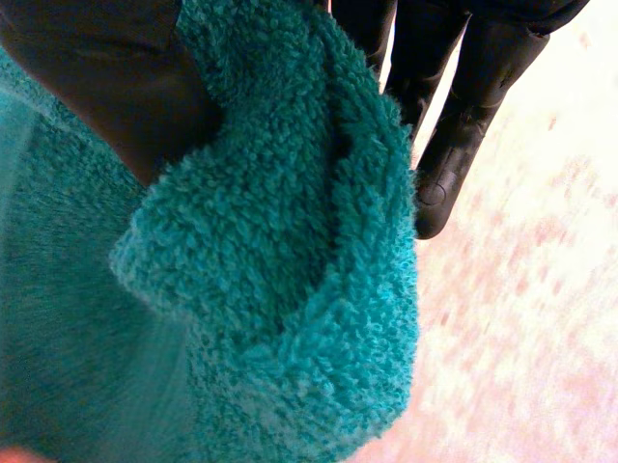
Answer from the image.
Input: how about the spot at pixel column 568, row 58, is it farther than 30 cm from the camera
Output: Yes
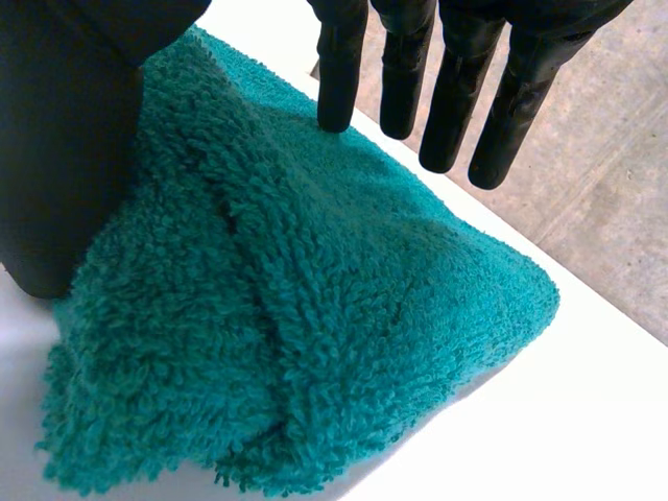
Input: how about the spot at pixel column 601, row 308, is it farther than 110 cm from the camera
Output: No
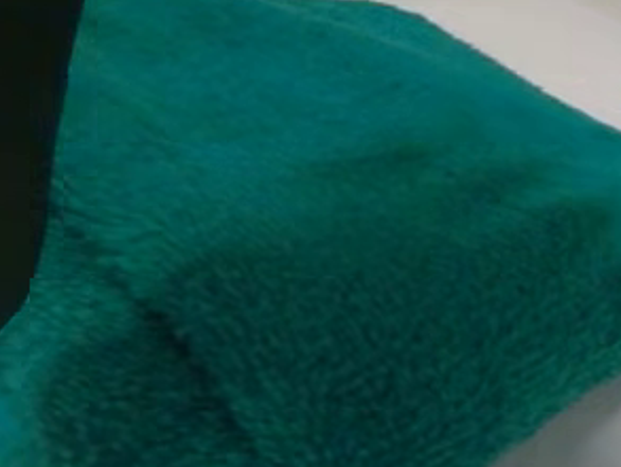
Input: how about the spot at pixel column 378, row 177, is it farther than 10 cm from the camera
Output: Yes
